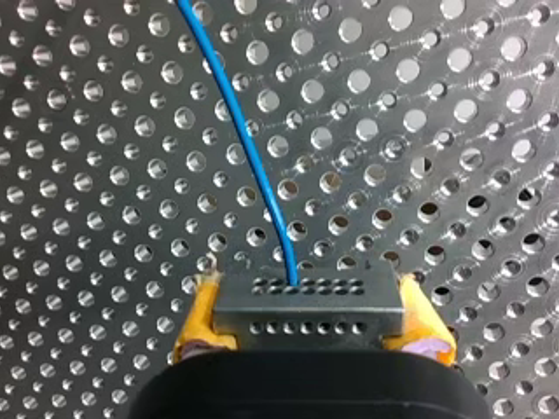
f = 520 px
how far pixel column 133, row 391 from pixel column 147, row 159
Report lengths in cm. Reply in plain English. The distance of pixel column 133, row 391 from pixel column 147, row 159 is about 13.1 centimeters.
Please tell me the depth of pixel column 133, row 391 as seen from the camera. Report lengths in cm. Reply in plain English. In camera coordinates, pixel column 133, row 391 has a depth of 29.1 centimeters.
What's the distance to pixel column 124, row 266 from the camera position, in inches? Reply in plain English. Relative to the camera, pixel column 124, row 266 sits at a depth of 10.6 inches.
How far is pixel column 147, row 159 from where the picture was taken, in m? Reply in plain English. In camera coordinates, pixel column 147, row 159 has a depth of 0.250 meters.
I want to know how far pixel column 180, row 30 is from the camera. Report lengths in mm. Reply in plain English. Along the camera's viewing axis, pixel column 180, row 30 is 230 millimeters out.
